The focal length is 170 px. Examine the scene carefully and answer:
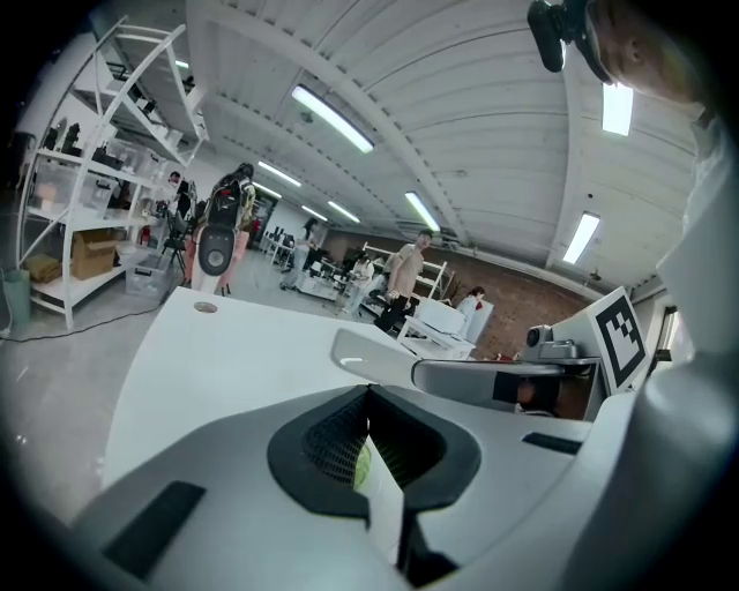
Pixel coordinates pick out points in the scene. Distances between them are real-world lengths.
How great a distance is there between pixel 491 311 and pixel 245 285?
4.52 m

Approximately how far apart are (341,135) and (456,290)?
12.610 feet

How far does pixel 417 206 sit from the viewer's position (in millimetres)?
2968

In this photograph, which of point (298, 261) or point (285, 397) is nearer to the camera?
point (285, 397)

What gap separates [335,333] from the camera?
1.927 feet

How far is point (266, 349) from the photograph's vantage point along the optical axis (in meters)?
0.34

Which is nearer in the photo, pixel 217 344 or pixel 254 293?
pixel 217 344

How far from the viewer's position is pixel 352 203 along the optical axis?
510.4 centimetres

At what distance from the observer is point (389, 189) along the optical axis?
3.52 metres

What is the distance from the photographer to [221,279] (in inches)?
61.55

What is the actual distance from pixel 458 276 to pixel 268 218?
19.575ft

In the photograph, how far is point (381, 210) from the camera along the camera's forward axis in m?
4.76

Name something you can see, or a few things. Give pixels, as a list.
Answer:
- white ceiling [463, 116]

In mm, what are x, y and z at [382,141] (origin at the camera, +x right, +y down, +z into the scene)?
(222, -2373, 2124)

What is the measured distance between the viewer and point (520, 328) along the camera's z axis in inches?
115.12

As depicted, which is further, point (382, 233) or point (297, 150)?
point (382, 233)

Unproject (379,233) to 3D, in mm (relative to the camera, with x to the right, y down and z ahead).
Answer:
(361, -2073, 5469)

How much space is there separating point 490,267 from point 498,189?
2095 mm
